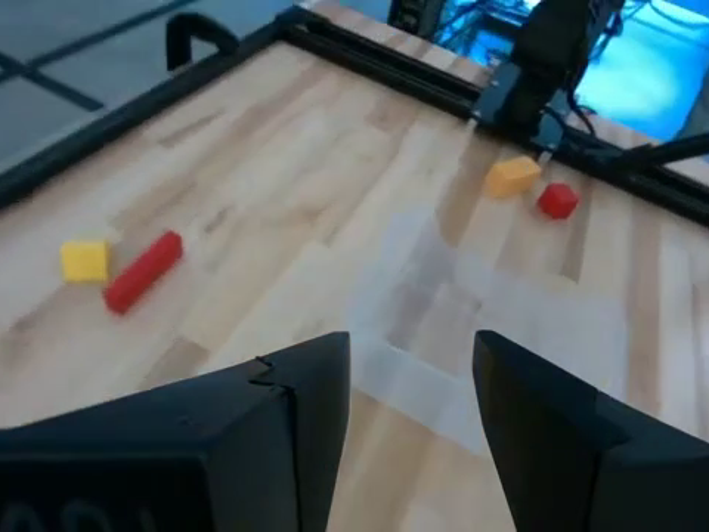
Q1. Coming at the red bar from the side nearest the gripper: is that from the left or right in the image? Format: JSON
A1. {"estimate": "right"}

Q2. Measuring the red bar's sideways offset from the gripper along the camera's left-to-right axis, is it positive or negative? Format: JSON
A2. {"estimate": "negative"}

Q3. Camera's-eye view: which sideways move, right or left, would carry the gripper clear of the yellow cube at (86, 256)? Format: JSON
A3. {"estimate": "right"}

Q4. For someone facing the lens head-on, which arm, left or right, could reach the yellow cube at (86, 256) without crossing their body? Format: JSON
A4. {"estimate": "right"}

